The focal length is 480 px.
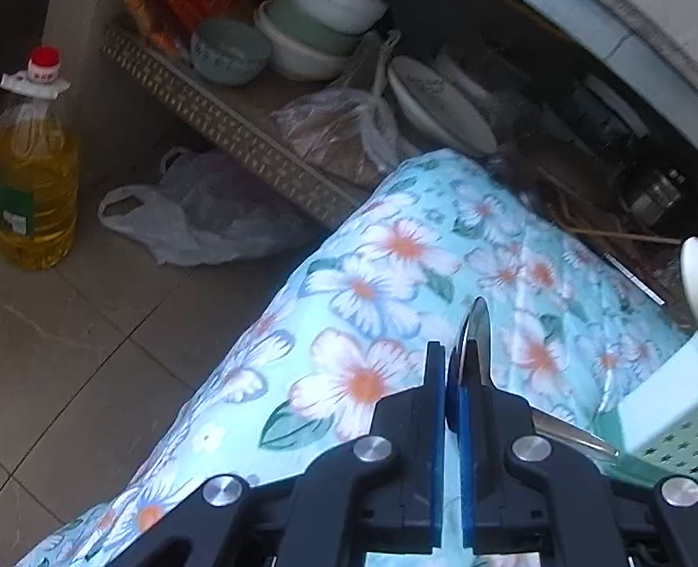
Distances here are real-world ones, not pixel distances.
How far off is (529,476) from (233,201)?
874 mm

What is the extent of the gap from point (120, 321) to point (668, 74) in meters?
0.787

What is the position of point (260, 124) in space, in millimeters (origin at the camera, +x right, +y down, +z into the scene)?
(-114, -189, 560)

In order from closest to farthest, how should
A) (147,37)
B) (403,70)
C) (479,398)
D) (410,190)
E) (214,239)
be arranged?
(479,398), (410,190), (147,37), (403,70), (214,239)

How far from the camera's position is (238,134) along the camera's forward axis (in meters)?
0.568

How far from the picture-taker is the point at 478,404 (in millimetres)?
94

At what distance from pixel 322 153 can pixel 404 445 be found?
50.8cm

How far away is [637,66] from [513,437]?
38.4 cm

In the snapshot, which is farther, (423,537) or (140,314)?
(140,314)

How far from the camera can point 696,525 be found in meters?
0.051

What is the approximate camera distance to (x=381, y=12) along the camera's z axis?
606 mm

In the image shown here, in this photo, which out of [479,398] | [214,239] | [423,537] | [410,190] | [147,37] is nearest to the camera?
[423,537]

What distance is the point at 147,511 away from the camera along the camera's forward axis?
174 millimetres

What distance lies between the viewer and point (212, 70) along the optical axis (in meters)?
0.544

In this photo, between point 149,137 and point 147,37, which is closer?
point 147,37

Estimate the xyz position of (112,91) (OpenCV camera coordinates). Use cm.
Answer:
(-40.1, -29.0, 66.8)

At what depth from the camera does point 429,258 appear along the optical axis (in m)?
0.323

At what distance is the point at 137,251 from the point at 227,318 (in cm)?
20.1

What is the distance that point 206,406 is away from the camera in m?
0.221

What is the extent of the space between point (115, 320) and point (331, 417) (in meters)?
0.615

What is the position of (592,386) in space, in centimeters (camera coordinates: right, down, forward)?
(17.9, 8.2, 32.1)

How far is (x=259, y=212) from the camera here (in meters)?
0.883
